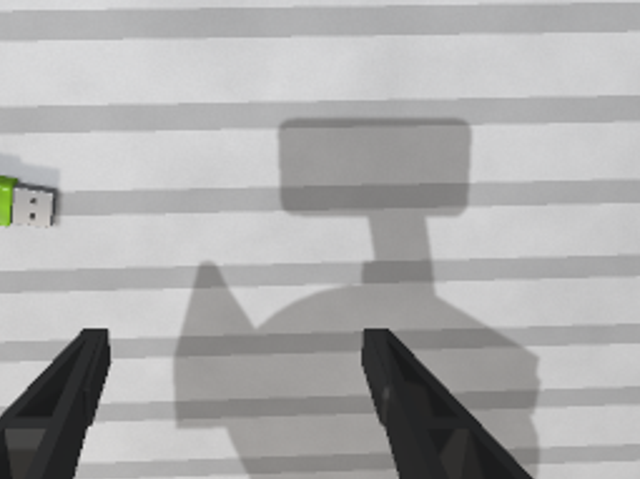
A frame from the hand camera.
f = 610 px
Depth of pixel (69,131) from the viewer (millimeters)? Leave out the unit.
172
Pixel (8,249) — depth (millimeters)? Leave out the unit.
186
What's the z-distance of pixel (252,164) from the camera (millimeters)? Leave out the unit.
187
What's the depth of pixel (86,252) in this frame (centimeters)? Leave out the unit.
19.1
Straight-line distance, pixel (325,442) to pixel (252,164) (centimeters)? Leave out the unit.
11.7
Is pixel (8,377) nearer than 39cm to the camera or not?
yes
